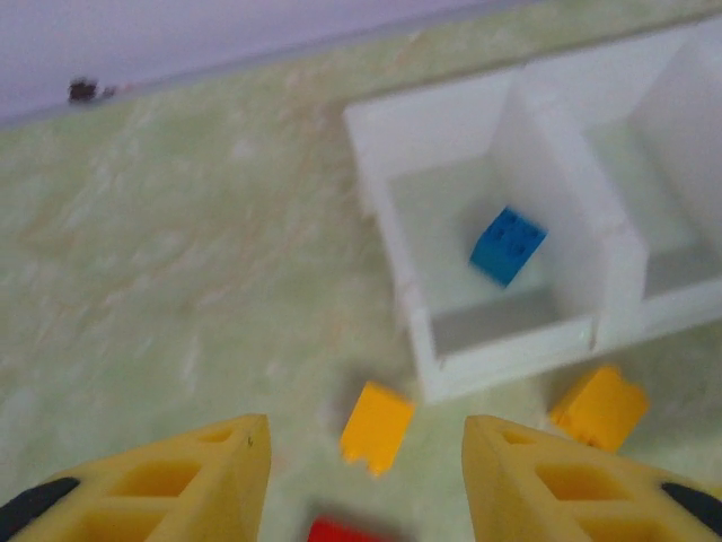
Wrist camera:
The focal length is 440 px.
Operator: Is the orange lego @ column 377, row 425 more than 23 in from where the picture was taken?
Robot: Nope.
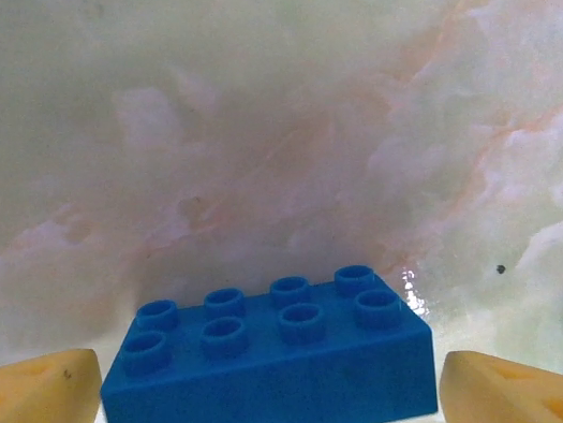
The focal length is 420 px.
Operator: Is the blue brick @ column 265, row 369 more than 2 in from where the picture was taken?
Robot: Yep.
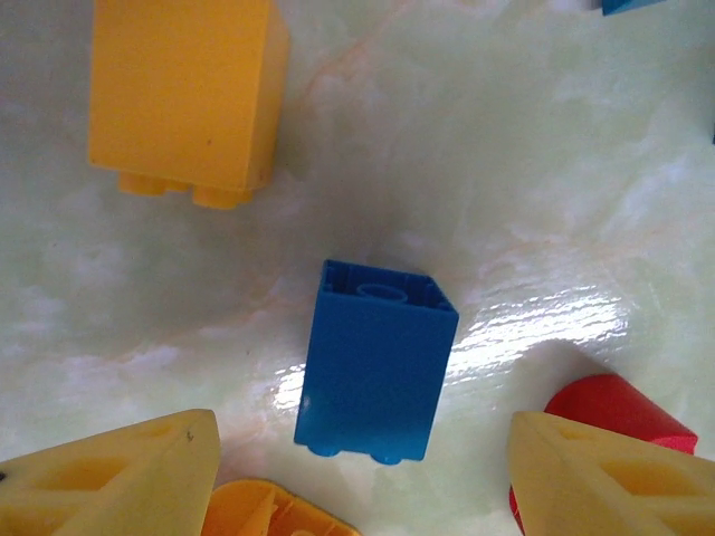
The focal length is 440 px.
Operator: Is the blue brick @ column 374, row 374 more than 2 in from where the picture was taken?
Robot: Yep.
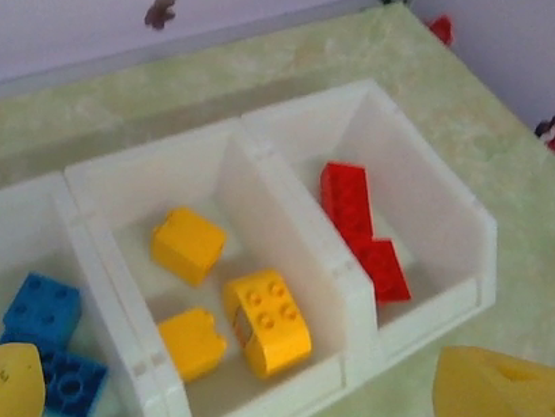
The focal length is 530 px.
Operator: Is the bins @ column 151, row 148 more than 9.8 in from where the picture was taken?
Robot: Yep.
